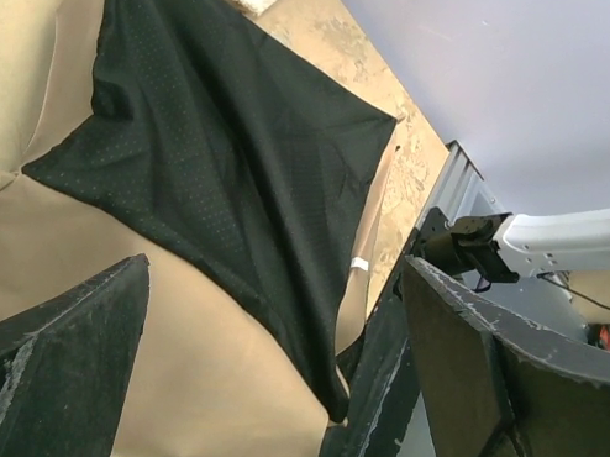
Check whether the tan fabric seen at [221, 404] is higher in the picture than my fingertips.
No.

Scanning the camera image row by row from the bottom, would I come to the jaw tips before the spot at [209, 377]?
No.

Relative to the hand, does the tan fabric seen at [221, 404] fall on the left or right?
Should be left.

